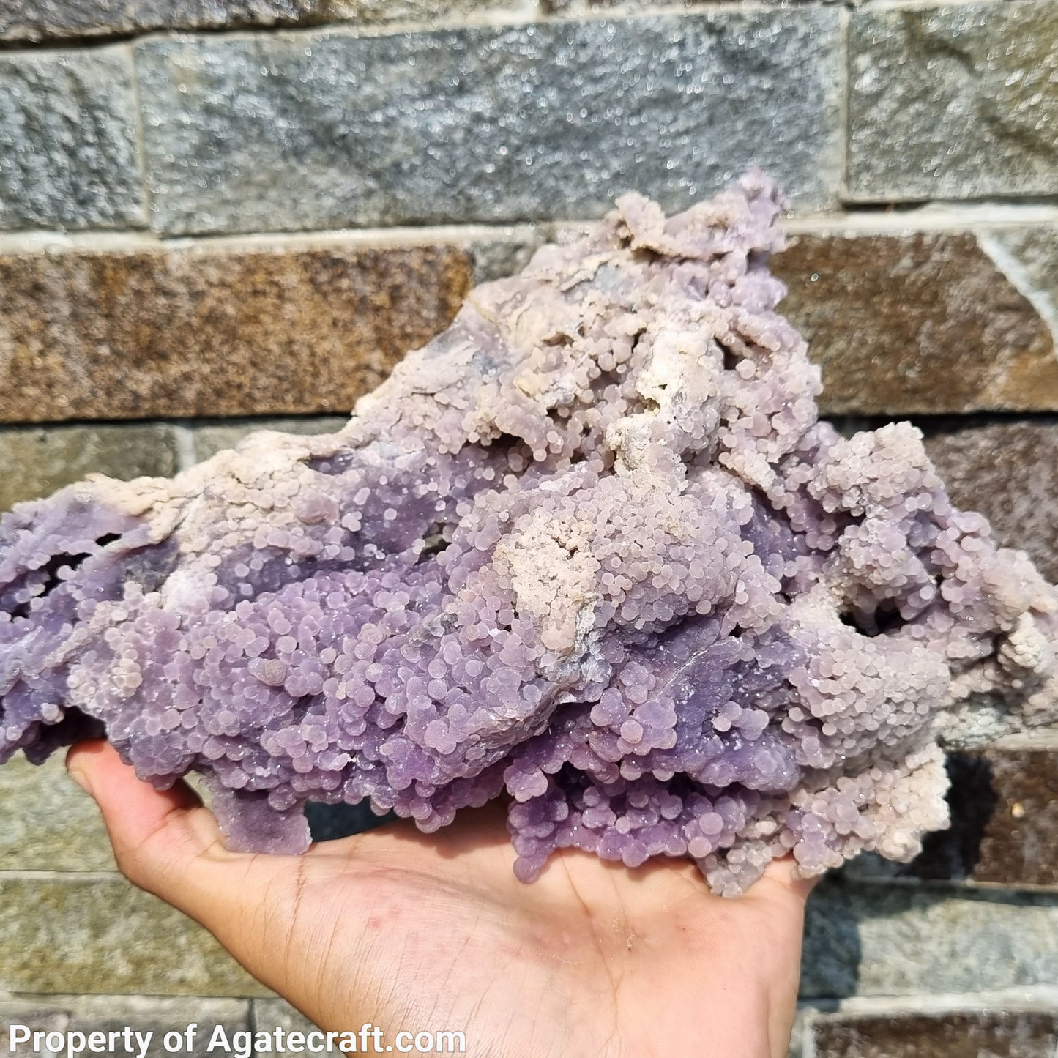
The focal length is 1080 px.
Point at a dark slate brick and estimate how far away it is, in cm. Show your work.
Pixel: (485, 120)
Edge pixels: (146, 140), (834, 99)
Span in pixels = √((834 − 146)² + (140 − 99)²) = 689 px
Real span ≈ 19.5 cm
Depth = focal length × real span ÷ span in pixels = 1080 × 19.5 ÷ 689 = 30.6 cm
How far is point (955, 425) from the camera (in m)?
0.32
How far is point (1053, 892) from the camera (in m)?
0.34
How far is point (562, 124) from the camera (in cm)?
30.5
